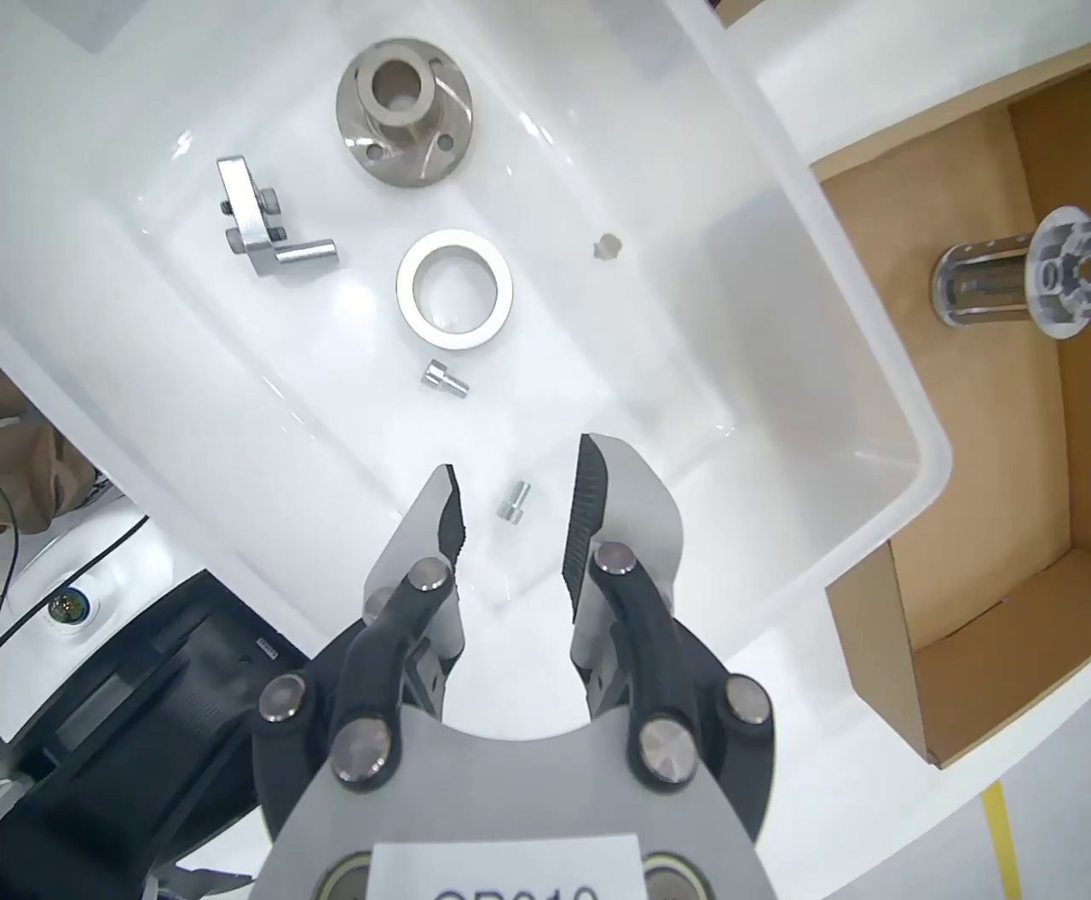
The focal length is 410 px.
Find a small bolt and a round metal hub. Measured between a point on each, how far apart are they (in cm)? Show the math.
Small bolt: at (437, 379), depth ~ 20.4 cm
Round metal hub: at (403, 95), depth ~ 16.8 cm
Gap in the image plane ~ 11.9 cm
Depth gap = 20.4 - 16.8 = 3.6 cm
Total distance = sqrt(gap in the image plane**2 + depth gap**2) = sqrt(11.9**2 + 3.6**2) = 12.4 cm
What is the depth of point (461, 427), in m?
0.211
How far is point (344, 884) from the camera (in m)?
0.044
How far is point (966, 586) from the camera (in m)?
0.257
